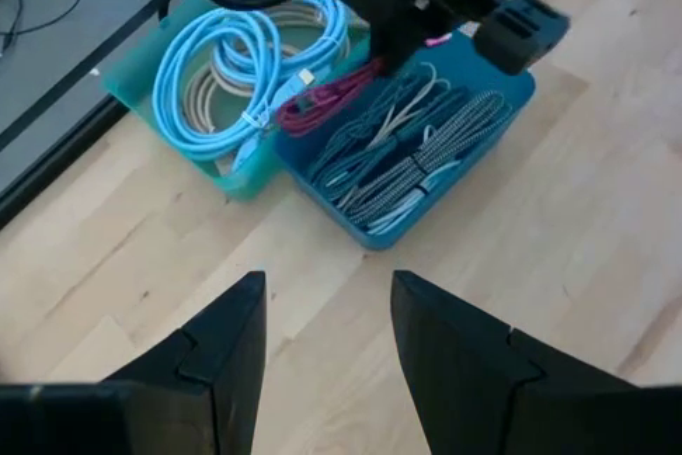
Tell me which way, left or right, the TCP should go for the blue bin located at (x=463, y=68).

right

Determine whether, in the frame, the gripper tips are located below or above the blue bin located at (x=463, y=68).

below

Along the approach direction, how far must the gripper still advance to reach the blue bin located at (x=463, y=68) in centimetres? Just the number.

32.7

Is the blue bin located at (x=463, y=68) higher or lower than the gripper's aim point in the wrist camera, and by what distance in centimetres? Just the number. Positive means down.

-3.4

